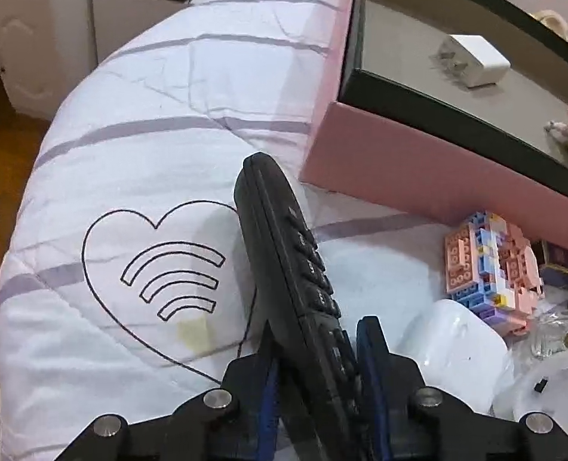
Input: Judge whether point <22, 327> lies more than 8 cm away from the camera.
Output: Yes
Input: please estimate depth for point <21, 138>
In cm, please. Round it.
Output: Depth: 94 cm.
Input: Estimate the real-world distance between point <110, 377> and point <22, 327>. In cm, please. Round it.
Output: I get 4 cm.
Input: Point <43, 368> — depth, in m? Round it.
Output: About 0.10 m.
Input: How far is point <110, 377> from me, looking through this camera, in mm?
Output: That's 101 mm.
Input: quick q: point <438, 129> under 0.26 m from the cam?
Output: Yes
